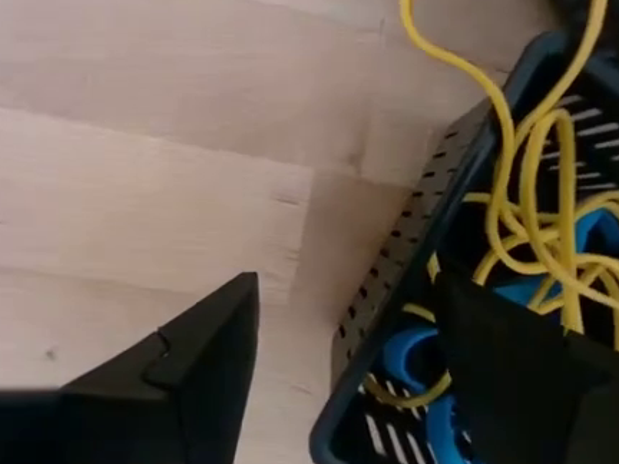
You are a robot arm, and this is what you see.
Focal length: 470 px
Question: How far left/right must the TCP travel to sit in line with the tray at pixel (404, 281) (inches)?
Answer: right 0.5 in

